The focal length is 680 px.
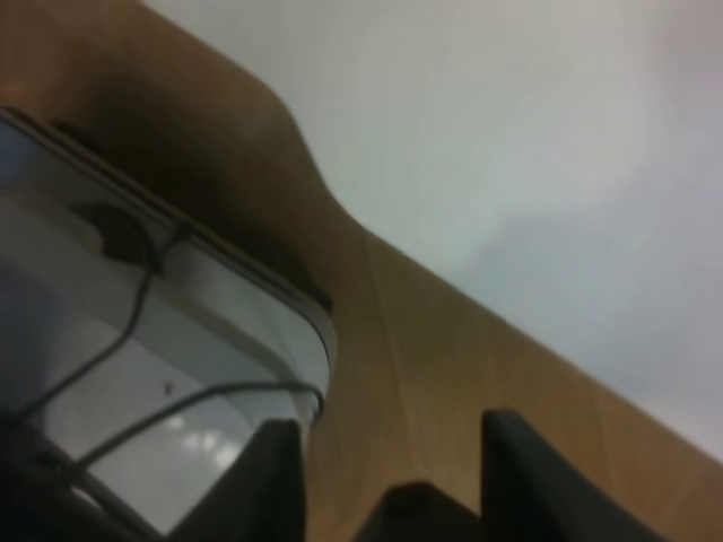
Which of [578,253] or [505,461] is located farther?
[578,253]

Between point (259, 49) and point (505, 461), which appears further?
point (259, 49)

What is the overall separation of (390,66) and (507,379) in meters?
0.131

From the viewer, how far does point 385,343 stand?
0.280 meters

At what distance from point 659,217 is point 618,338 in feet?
0.157

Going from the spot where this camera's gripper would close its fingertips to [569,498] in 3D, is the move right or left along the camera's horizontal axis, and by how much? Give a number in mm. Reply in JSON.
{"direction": "right", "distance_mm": 22}

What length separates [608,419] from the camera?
0.885ft

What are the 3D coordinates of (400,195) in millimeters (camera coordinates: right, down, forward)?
(16, -31, 264)

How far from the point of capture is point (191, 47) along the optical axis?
0.872ft

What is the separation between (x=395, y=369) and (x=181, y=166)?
12.2 cm

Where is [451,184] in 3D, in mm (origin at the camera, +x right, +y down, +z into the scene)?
(35, -35, 261)

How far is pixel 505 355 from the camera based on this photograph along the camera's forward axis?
27.2 centimetres

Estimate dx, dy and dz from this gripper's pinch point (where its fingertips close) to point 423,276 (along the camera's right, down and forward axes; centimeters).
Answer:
(2.1, -3.0, 15.0)

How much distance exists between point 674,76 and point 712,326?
3.68 inches

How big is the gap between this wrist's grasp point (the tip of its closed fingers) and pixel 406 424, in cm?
17.2

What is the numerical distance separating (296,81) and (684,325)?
0.569 ft

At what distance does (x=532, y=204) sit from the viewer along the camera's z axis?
0.847 ft

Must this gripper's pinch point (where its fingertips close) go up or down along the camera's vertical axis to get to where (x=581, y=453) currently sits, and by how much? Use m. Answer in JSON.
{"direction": "down", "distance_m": 0.040}

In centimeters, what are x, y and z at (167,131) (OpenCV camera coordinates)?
(-7.7, -5.8, 27.7)

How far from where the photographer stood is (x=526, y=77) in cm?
25.3

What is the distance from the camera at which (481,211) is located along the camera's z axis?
0.261 metres

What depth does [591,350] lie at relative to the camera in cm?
26.5

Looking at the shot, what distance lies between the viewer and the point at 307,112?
0.866 feet

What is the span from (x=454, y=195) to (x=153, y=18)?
13.5 cm
